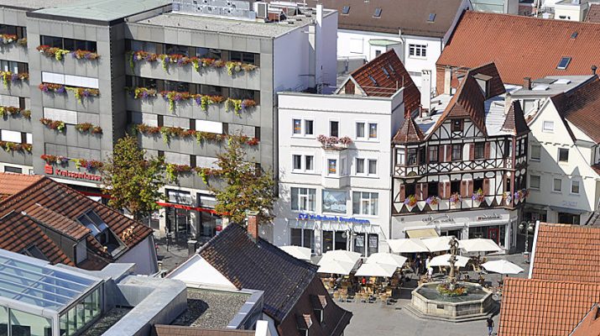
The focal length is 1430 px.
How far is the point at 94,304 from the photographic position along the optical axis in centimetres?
4469

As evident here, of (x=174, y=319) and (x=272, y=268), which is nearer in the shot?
(x=174, y=319)

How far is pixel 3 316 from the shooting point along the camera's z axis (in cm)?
4216

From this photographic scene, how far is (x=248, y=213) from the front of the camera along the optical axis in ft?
213

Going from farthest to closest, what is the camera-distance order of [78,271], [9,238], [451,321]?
1. [451,321]
2. [9,238]
3. [78,271]

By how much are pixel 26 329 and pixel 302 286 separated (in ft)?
66.1

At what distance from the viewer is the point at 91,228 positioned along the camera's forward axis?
201 feet

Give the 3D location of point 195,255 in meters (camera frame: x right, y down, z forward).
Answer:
(-4.13, 3.45, 56.41)

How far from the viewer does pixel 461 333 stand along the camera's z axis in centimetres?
7750

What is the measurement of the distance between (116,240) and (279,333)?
33.1 ft

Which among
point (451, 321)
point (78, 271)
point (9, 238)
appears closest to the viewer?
point (78, 271)

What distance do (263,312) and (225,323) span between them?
22.3ft

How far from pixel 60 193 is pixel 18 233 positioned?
591 centimetres

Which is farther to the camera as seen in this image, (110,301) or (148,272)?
(148,272)

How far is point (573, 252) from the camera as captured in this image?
2360 inches

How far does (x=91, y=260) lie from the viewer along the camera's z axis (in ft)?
193

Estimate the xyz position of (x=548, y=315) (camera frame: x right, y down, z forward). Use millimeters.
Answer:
(9654, 5724, 55656)

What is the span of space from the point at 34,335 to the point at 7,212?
635 inches

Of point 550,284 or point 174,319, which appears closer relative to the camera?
point 174,319

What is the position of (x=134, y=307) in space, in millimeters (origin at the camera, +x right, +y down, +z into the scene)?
(-5264, 4422, 45594)

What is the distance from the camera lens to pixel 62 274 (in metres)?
44.5

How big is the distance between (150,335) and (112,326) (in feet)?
3.99

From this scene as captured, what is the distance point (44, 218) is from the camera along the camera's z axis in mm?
58406
